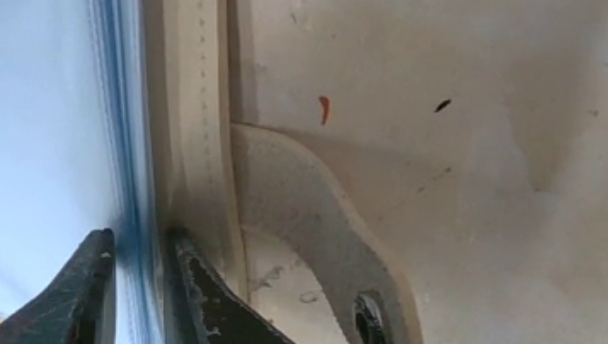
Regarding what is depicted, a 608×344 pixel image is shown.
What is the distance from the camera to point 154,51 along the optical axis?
0.122 m

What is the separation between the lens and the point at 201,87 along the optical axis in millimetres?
124

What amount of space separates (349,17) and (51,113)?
58 millimetres

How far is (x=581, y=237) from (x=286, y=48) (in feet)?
0.172

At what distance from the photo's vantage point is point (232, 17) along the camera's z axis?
4.81 inches

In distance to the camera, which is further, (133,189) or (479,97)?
(133,189)

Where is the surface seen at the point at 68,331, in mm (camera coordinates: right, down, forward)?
(-29, 20, 88)

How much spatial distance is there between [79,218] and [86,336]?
0.190 ft

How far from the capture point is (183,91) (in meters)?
0.125

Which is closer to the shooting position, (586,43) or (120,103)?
(586,43)

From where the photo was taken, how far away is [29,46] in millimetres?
127

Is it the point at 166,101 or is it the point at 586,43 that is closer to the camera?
the point at 586,43

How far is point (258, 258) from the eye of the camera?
141 millimetres

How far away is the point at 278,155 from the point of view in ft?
0.420

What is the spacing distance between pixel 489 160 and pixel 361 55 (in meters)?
0.025

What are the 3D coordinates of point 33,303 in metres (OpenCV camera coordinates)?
(-0.037, 0.018, 0.097)

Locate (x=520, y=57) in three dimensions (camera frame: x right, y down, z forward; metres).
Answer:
(0.029, -0.016, 0.109)

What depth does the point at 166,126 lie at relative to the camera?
0.130 meters

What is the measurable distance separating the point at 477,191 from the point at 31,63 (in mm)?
80

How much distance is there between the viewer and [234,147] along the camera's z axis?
0.432 ft
